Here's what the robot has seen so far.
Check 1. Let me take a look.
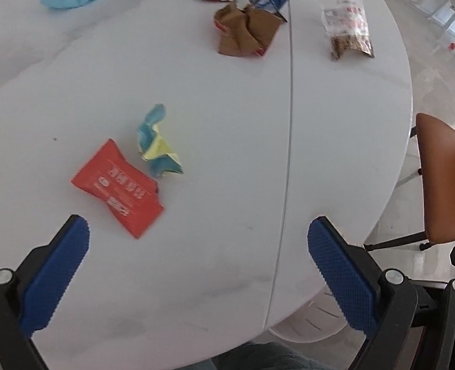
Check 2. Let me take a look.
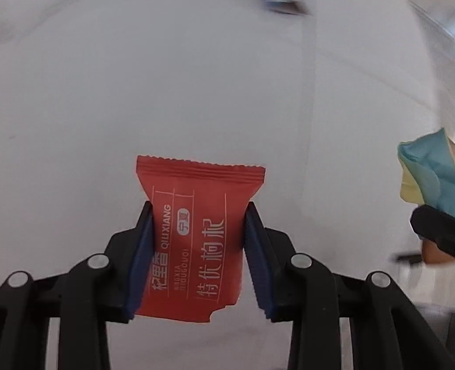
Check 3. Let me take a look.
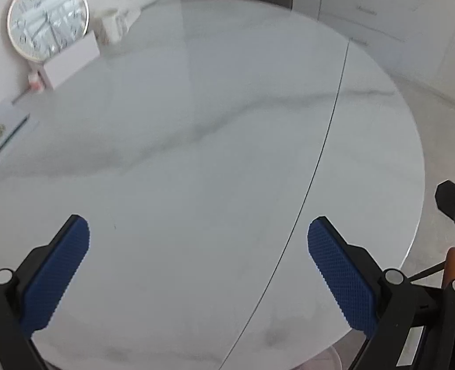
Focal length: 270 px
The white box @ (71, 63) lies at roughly 24.0in from the camera.
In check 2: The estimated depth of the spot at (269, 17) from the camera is 9.2in.
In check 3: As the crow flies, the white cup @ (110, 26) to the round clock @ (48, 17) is 8.3in.
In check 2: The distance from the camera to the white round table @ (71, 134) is 6.8in.
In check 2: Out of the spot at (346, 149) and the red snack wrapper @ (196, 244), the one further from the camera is the spot at (346, 149).
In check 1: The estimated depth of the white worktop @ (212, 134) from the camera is 10.6in.
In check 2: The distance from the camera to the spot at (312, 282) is 2.7in.
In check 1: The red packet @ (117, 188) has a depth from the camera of 8.7in.
